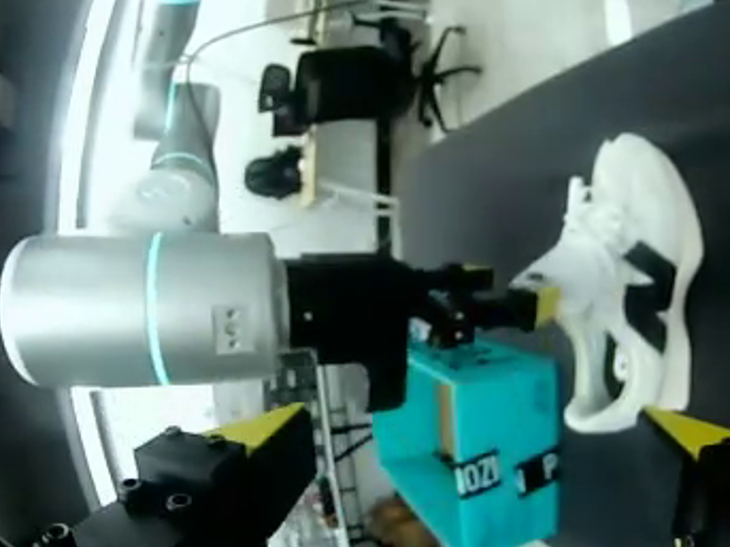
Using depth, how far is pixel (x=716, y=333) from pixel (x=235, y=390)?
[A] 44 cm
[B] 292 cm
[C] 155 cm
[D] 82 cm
[B]
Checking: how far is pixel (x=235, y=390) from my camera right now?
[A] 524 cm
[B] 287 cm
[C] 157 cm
[B]
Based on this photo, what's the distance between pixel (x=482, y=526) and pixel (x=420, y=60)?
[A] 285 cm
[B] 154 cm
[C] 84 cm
[A]
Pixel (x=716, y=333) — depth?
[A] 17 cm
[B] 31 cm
[B]
